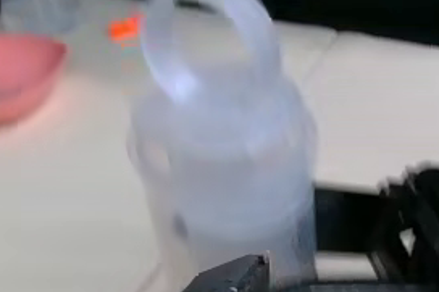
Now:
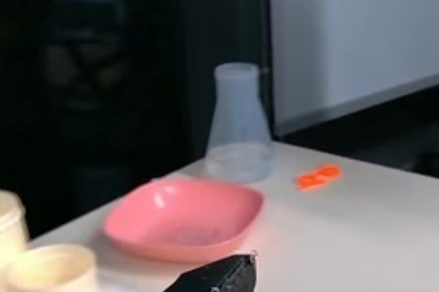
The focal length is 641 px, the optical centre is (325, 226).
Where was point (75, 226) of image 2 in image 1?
out of view
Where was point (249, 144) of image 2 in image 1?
out of view
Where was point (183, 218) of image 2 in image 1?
out of view
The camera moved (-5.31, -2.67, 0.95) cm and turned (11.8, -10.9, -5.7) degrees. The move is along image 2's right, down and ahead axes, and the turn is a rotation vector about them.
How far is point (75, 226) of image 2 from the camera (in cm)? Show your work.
Same point in image 1: out of view, so can't triangulate
Estimated depth ≈ 65.8 cm
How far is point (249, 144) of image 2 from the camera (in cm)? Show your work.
Same point in image 1: out of view, so can't triangulate
Estimated depth ≈ 76.1 cm
